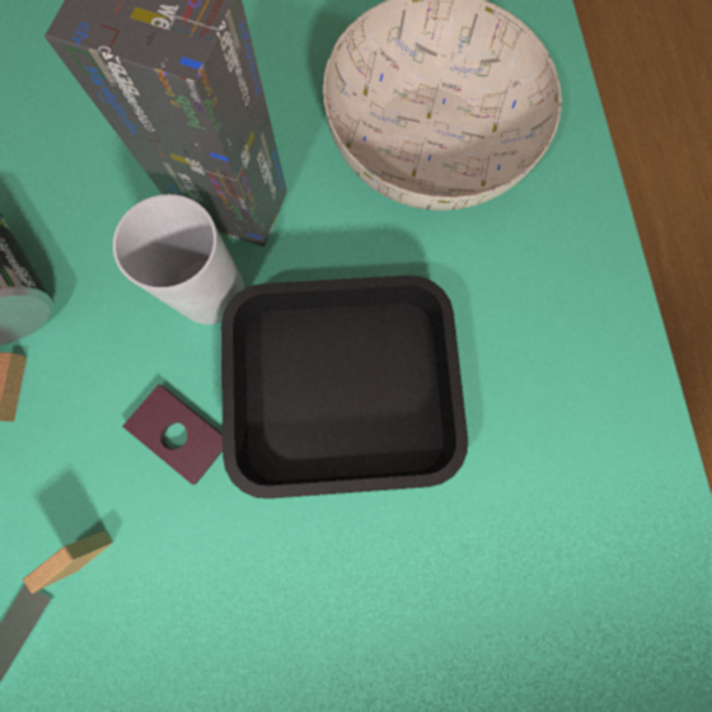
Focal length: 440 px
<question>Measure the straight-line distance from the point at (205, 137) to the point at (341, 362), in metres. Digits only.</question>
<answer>0.19</answer>
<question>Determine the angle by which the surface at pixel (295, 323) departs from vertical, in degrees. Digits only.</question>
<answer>90</answer>
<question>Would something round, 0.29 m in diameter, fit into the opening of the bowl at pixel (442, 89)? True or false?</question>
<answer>false</answer>
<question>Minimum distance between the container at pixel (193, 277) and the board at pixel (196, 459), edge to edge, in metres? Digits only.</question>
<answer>0.06</answer>
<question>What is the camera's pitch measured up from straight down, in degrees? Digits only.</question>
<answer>11</answer>
